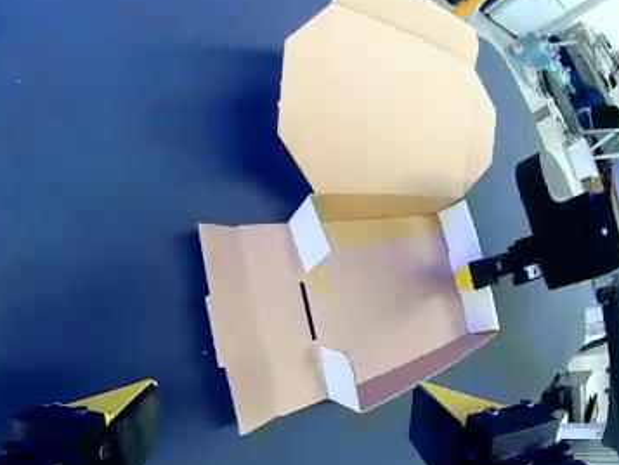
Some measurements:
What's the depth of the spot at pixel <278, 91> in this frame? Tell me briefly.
0.320 metres from the camera.
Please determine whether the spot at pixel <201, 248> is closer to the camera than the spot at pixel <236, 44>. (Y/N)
Y
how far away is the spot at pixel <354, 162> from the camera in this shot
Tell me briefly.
0.259 metres or so.
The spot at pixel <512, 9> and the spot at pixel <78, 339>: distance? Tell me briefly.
4.419 metres
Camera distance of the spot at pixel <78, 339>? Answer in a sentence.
That's 0.186 metres.
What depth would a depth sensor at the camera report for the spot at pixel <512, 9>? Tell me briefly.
About 2.971 metres from the camera.
